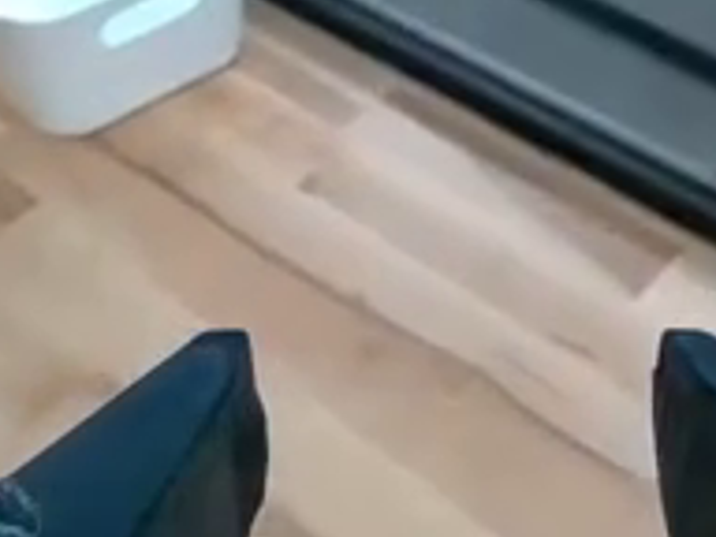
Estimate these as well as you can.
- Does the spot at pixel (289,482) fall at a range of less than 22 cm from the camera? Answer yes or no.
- No.
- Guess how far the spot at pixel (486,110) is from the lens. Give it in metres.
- 0.619 m.
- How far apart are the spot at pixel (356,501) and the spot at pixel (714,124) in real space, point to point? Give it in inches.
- 58.8 in.
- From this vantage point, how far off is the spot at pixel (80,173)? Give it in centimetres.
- 59.4 cm.
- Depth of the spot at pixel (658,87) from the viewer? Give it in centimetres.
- 189.3 cm.
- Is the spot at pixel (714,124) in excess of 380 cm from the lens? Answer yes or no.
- No.
